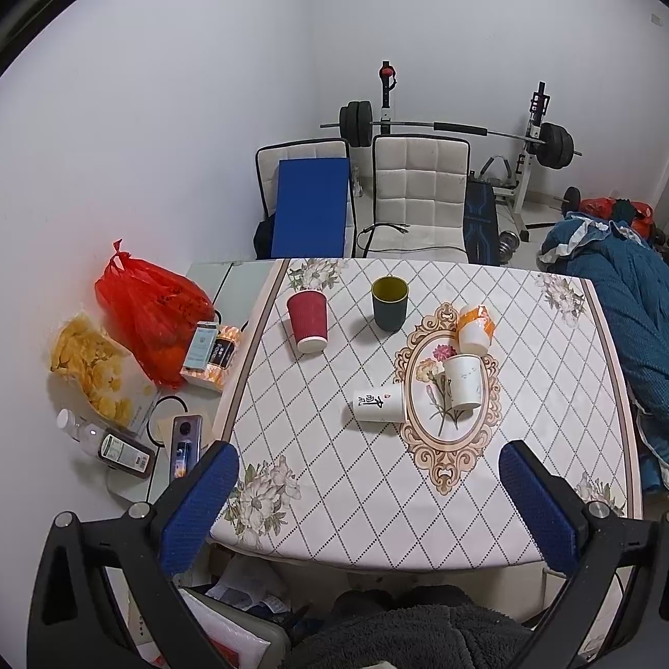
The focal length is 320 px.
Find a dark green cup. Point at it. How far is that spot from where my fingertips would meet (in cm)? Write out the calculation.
Where the fingertips would meet: at (367, 432), depth ≈ 13.1 cm
Dark green cup: at (389, 302), depth ≈ 57.4 cm
Forward = object depth − fingertip depth = 57.4 − 13.1 = 44.3 cm
Right of the fingertips ≈ 4.1 cm
Down from the fingertips ≈ -12.1 cm
Total distance = √(forward² + right² + down²) = √(44.3² + 4.1² + (-12.1)²) = 46.1 cm
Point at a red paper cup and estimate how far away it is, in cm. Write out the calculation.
Pixel: (308, 322)
Edge pixels: (306, 289), (308, 353)
Size in the image = √((308 − 306)² + (353 − 289)²) = 64 px
Real size ≈ 13.0 cm
Depth = focal length × real size ÷ size in the image = 320 × 13.0 ÷ 64 = 65.0 cm
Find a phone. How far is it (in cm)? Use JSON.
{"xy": [185, 446], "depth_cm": 52.9}
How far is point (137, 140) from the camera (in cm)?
46.9
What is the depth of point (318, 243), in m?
1.17
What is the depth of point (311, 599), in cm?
89.3
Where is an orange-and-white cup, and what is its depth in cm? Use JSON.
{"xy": [475, 330], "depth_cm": 58.0}
